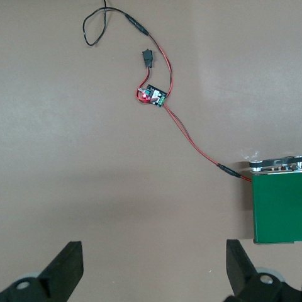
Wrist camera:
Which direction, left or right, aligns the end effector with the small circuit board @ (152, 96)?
left
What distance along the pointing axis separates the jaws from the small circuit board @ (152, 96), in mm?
about 409 millimetres
